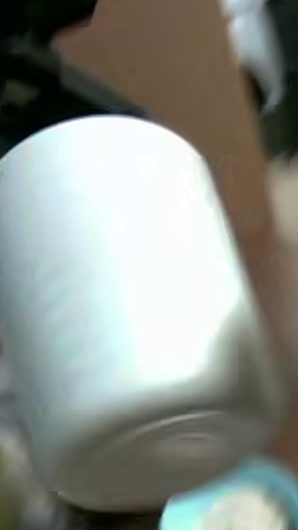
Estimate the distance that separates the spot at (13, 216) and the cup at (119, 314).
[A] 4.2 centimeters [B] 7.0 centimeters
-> [A]
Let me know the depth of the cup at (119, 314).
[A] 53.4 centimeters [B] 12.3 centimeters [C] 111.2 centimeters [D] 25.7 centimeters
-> [B]
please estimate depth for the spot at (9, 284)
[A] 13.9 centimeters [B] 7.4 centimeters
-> [A]
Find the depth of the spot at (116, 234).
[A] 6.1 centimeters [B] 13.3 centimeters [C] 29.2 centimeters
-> [B]
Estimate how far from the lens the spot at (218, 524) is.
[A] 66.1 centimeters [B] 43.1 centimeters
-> [B]
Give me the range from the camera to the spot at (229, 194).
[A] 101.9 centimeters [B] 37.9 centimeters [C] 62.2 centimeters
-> [A]
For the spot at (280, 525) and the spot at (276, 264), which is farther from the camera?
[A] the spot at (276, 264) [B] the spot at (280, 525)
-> [A]
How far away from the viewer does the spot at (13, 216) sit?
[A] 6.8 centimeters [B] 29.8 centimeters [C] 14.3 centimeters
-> [C]
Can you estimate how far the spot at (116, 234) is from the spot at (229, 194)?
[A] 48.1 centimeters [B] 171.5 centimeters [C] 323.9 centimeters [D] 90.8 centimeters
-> [D]
